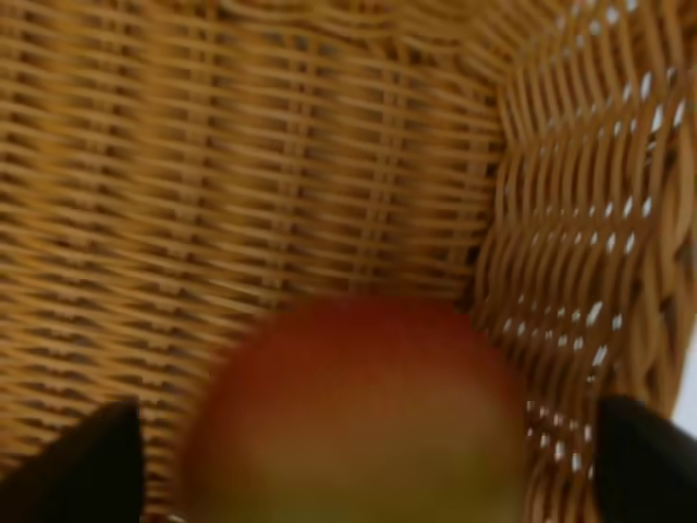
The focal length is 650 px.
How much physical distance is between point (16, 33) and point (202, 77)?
0.047 metres

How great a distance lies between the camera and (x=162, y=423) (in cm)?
18.8

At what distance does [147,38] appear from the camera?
0.170 meters

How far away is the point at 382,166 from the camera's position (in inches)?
7.09

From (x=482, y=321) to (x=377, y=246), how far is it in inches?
1.45

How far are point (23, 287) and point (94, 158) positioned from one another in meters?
0.040

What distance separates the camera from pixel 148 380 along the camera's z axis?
0.610ft

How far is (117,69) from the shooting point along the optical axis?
0.557ft

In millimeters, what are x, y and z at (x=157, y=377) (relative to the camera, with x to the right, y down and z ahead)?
(-53, 31, 185)

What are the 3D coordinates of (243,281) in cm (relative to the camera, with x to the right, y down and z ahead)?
(-2.9, 0.4, 18.4)

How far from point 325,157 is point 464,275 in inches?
2.05

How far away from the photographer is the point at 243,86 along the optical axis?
17.3 centimetres

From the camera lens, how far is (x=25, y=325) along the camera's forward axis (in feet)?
0.595

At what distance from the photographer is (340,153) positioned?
17.9 cm

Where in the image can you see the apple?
(359, 414)
